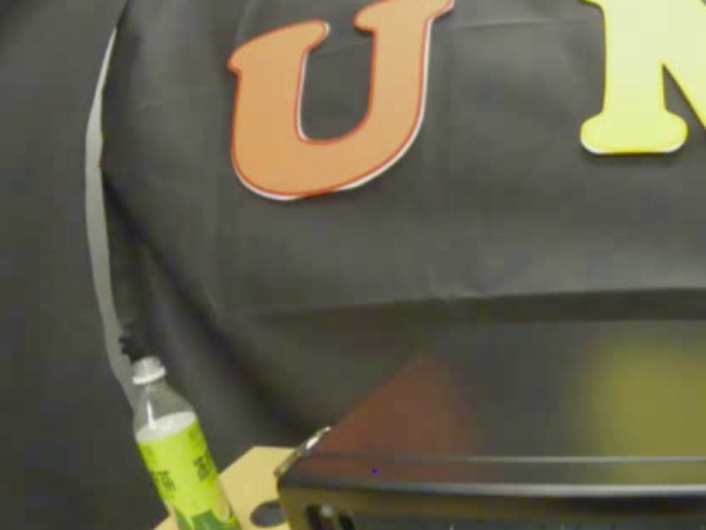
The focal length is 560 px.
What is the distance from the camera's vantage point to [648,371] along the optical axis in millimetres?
236

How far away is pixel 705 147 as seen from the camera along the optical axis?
1.601 ft

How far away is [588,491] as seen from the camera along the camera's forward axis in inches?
5.86

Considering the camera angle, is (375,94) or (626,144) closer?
(626,144)

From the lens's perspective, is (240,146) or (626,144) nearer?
(626,144)

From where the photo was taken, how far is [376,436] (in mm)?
226

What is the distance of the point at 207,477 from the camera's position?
453 mm

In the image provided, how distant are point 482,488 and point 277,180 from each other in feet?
1.930

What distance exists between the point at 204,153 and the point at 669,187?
1.935 ft

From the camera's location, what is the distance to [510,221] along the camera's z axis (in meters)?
0.570

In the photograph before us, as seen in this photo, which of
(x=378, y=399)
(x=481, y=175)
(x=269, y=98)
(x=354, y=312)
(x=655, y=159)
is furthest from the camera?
(x=269, y=98)

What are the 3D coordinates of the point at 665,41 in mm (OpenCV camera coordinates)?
(294, -311, 520)

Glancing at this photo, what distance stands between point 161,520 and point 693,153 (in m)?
0.907

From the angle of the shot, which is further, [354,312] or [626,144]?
[354,312]

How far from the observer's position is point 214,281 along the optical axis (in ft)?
2.442

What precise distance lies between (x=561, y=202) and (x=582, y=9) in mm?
284

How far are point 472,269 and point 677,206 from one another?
22.4cm

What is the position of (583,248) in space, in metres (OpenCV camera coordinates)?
(0.228, -0.023, 0.534)

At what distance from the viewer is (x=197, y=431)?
0.462m

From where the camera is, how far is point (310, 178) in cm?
67.8

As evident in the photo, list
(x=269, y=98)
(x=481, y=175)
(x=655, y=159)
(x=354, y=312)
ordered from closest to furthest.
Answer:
(x=655, y=159)
(x=481, y=175)
(x=354, y=312)
(x=269, y=98)

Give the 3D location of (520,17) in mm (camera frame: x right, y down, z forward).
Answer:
(146, -344, 593)

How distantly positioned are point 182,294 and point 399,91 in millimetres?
407
